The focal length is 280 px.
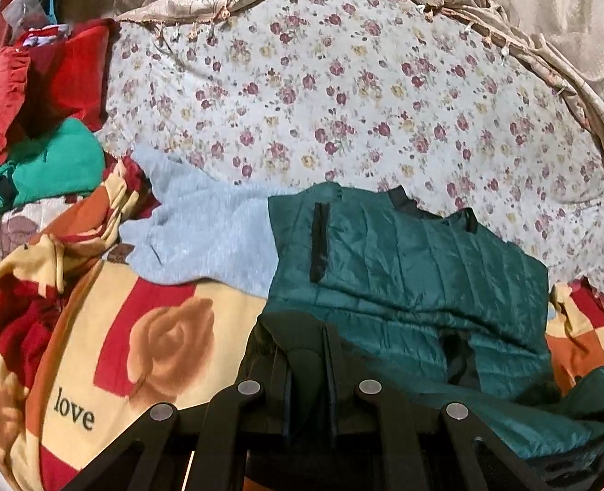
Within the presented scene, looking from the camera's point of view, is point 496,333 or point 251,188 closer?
point 496,333

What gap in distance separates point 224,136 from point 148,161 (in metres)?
0.14

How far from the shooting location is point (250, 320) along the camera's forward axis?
0.30m

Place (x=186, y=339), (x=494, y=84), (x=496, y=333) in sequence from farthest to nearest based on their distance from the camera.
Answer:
(x=494, y=84) → (x=496, y=333) → (x=186, y=339)

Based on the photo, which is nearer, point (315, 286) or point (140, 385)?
point (140, 385)

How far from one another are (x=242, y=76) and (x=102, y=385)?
542 mm

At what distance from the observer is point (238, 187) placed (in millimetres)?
432

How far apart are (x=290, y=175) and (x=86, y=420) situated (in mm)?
453

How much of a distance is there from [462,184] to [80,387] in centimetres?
64.3

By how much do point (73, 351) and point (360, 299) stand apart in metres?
0.33

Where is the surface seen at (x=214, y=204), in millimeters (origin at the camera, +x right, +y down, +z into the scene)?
(-134, -65, 418)

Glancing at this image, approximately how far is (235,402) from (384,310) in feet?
0.85

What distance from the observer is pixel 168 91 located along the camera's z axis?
0.47m

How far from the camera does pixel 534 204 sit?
48.3 centimetres

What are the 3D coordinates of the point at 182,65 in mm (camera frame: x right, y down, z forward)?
(-249, -382, 473)

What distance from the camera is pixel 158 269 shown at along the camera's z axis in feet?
1.05

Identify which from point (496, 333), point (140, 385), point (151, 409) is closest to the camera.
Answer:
point (151, 409)

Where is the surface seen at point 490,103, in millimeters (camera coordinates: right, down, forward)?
(368, -290, 419)

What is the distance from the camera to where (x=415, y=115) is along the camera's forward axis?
1.481 ft

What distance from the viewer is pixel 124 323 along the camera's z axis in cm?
26.2

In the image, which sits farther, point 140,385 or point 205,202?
point 205,202

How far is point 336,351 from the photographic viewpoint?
0.296 ft

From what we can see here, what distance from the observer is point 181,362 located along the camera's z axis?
240 millimetres
